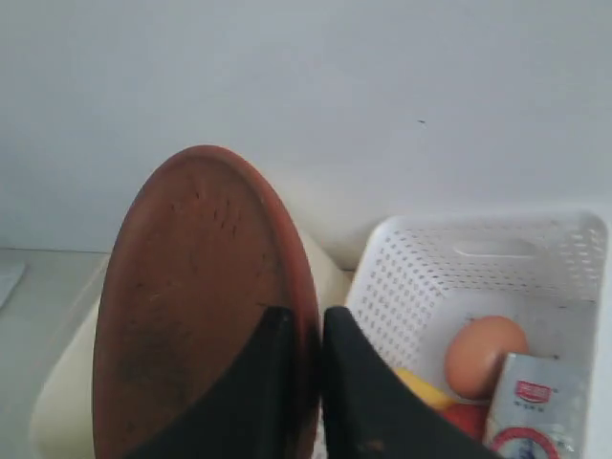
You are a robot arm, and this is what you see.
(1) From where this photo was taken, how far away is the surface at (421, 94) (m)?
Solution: Maybe 0.236 meters.
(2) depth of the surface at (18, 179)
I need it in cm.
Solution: Its depth is about 65.2 centimeters.
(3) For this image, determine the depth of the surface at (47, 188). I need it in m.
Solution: Approximately 0.640 meters.
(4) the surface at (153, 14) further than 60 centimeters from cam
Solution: no
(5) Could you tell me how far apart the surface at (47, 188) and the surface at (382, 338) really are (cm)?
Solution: Best guess: 52.2 centimeters.
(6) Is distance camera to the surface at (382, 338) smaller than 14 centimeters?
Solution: no
